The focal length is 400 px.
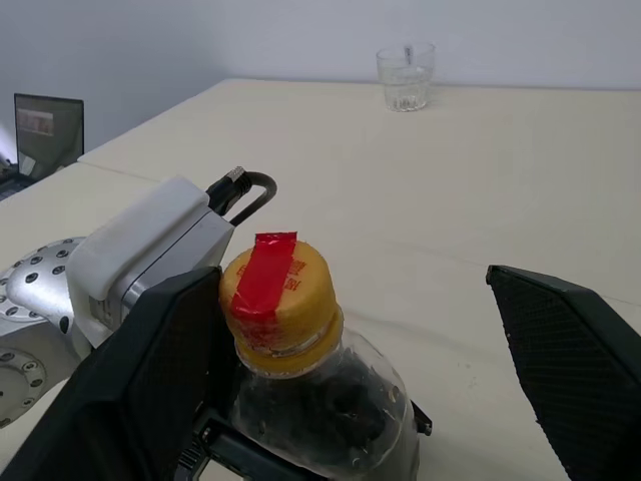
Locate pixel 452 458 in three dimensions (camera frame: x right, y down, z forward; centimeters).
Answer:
(7.7, 12.1, 21.6)

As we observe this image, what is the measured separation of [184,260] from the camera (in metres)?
0.11

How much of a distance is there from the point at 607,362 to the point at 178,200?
109mm

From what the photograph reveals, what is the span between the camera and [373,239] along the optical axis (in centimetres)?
37.6

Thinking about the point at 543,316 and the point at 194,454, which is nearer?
the point at 543,316

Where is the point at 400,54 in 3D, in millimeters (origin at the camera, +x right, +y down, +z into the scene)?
(129, -280, 585)

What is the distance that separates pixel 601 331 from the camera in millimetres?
65

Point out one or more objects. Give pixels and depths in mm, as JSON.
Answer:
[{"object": "bottle", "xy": [310, 395], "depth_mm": 114}]

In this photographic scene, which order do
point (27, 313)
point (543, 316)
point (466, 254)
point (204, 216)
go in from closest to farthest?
point (543, 316), point (204, 216), point (27, 313), point (466, 254)

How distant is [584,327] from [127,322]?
8.0cm

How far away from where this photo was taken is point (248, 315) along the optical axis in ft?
0.29

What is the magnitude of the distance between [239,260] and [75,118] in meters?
1.01

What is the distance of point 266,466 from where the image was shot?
0.409 ft

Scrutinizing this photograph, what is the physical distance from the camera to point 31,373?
180 mm

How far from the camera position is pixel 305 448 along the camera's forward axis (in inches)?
4.54

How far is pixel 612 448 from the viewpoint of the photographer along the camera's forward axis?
2.42 inches

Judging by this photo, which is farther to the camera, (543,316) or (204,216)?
(204,216)

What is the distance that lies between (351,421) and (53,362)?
14.8 cm
